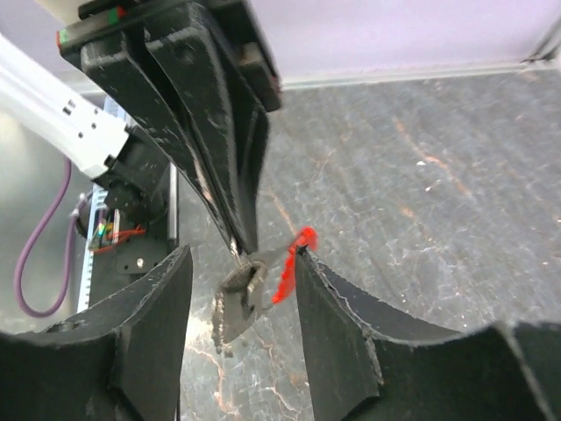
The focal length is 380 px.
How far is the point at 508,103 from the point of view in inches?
27.11

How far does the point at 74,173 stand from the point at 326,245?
1.319 ft

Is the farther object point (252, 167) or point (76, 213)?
point (76, 213)

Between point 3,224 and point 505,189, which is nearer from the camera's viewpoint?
point 3,224

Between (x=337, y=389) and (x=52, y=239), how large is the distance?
0.55 m

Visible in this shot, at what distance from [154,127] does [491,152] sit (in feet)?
2.01

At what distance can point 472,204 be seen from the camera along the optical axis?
58.1 cm

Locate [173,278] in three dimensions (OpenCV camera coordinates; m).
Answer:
(-0.031, 0.019, 0.106)

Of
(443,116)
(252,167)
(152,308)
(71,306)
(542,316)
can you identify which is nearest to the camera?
(152,308)

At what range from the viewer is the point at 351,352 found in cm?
7.0

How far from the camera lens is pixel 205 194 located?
0.18m

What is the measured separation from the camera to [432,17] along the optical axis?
0.70 m

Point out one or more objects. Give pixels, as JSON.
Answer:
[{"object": "keyring", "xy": [285, 267]}]

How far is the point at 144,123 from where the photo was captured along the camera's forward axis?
161mm

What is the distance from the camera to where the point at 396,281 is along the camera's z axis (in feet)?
1.69

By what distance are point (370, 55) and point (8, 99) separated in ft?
2.05

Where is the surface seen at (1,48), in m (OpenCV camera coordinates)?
(-0.265, -0.154, 0.335)

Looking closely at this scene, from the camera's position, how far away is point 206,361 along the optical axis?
1.469ft
